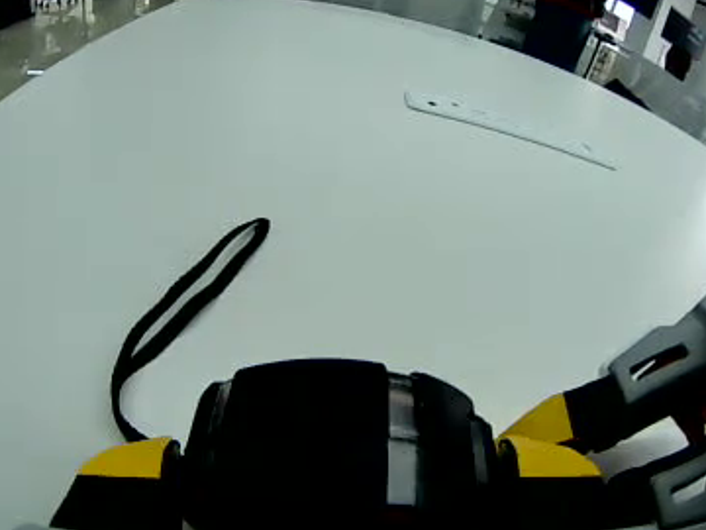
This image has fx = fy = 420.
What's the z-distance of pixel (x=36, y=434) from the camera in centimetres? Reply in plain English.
Pixel (x=36, y=434) sits 12 cm from the camera.
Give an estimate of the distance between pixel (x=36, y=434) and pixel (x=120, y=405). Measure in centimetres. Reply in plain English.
Pixel (x=36, y=434) and pixel (x=120, y=405) sit about 4 cm from each other.
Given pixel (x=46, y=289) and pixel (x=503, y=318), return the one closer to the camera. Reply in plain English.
Between pixel (x=46, y=289) and pixel (x=503, y=318), the lens is nearest to pixel (x=46, y=289).
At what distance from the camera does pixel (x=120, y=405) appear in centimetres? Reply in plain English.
Pixel (x=120, y=405) appears at a camera distance of 15 cm.
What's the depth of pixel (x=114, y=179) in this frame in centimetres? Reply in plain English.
In this image, the depth of pixel (x=114, y=179) is roughly 24 cm.
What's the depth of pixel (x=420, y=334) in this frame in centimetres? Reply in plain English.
Relative to the camera, pixel (x=420, y=334) sits at a depth of 21 cm.
